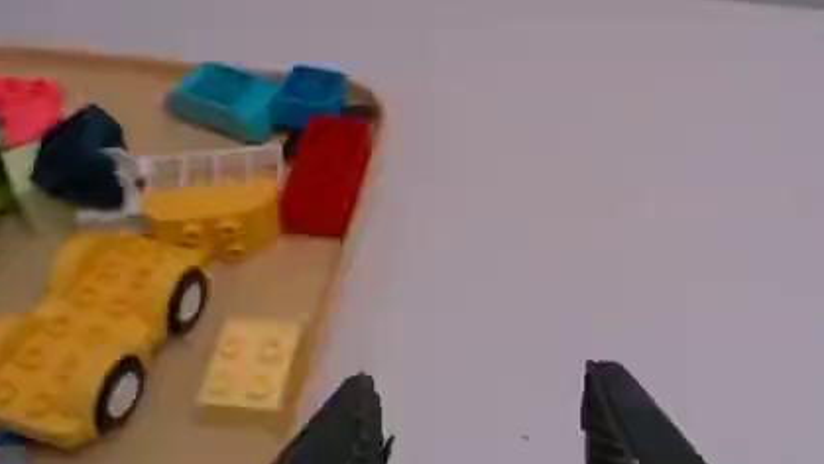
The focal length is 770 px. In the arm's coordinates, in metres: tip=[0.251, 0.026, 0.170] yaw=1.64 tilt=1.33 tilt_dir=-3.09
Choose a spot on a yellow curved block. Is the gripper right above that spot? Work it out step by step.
Yellow curved block: at (213, 215)
Spot straight below the gripper: below the picture
Error right in the picture: about -0.116 m
Error up in the picture: about 0.192 m
Picture right, in the arm's axes = (cos(yaw), sin(yaw)) = (cos(1.64), sin(1.64)) = (-0.069, 0.998)
Picture up, in the arm's axes = (-sin(yaw), cos(yaw)) = (-0.998, -0.069)
Move = error right * picture right + error up * picture up = -0.116 * (-0.069, 0.998) + 0.192 * (-0.998, -0.069) = (-0.184, -0.129) m
Goal = tip + move = (0.251, 0.026) + (-0.184, -0.129) = (0.067, -0.103) m
Distance to move = sqrt((-0.184)^2 + (-0.129)^2) = 0.225 m
Lined up (within 0.02 m)? 0.225 >= 0.02, so no
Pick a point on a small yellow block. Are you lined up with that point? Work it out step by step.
Small yellow block: at (252, 366)
Spot straight below the gripper: below the picture
Error right in the picture: about -0.087 m
Error up in the picture: about 0.125 m
Picture right, in the arm's axes = (cos(yaw), sin(yaw)) = (cos(1.64), sin(1.64)) = (-0.069, 0.998)
Picture up, in the arm's axes = (-sin(yaw), cos(yaw)) = (-0.998, -0.069)
Move = error right * picture right + error up * picture up = -0.087 * (-0.069, 0.998) + 0.125 * (-0.998, -0.069) = (-0.119, -0.095) m
Goal = tip + move = (0.251, 0.026) + (-0.119, -0.095) = (0.132, -0.069) m
Distance to move = sqrt((-0.119)^2 + (-0.095)^2) = 0.152 m
Lined up (within 0.02 m)? 0.152 >= 0.02, so no
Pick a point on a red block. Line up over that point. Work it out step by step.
Red block: at (325, 175)
Spot straight below the gripper: below the picture
Error right in the picture: about -0.071 m
Error up in the picture: about 0.228 m
Picture right, in the arm's axes = (cos(yaw), sin(yaw)) = (cos(1.64), sin(1.64)) = (-0.069, 0.998)
Picture up, in the arm's axes = (-sin(yaw), cos(yaw)) = (-0.998, -0.069)
Move = error right * picture right + error up * picture up = -0.071 * (-0.069, 0.998) + 0.228 * (-0.998, -0.069) = (-0.223, -0.087) m
Goal = tip + move = (0.251, 0.026) + (-0.223, -0.087) = (0.028, -0.061) m
Distance to move = sqrt((-0.223)^2 + (-0.087)^2) = 0.239 m
Lined up before moving (within 0.02 m)? 0.239 >= 0.02, so no
